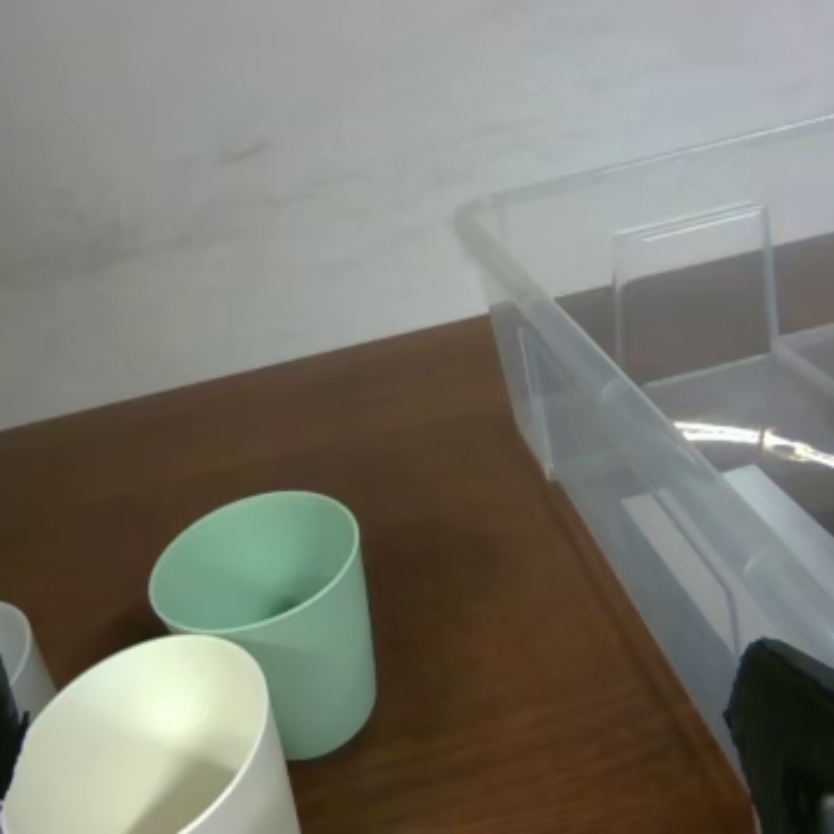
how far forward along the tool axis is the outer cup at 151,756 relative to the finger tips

around 10.7 cm

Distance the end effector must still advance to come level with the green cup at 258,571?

around 18.8 cm

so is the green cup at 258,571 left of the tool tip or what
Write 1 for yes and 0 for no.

1

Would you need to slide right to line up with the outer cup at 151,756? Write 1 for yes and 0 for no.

0

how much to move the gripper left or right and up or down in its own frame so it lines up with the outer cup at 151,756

left: 7.7 cm, then down: 14.2 cm

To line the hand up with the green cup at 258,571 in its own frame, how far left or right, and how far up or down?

left: 5.2 cm, then down: 12.6 cm

